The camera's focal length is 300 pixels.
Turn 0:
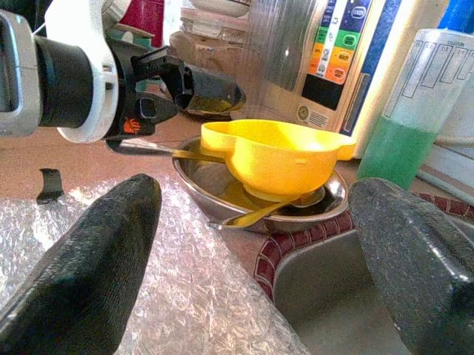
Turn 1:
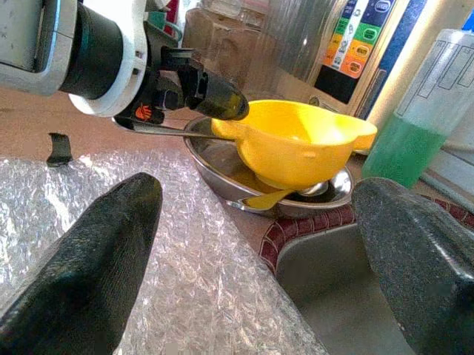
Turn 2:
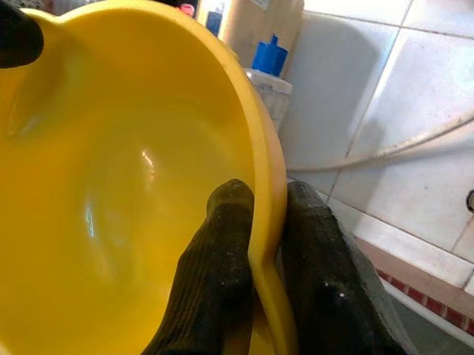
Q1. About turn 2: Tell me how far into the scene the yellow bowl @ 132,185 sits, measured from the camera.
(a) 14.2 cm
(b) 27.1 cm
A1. (a)

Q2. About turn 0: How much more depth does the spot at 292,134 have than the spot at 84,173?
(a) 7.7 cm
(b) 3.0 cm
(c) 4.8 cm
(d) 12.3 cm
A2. (c)

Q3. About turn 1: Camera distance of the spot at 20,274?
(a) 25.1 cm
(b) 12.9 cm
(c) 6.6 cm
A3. (b)

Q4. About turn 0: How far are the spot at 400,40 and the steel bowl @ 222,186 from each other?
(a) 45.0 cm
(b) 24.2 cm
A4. (b)

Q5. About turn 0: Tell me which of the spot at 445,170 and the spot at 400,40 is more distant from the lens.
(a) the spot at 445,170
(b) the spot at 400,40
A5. (a)

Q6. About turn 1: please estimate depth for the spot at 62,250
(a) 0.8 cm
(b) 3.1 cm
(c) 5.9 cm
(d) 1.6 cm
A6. (c)

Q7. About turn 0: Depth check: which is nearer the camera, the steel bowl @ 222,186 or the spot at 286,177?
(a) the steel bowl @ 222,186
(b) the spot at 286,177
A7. (b)

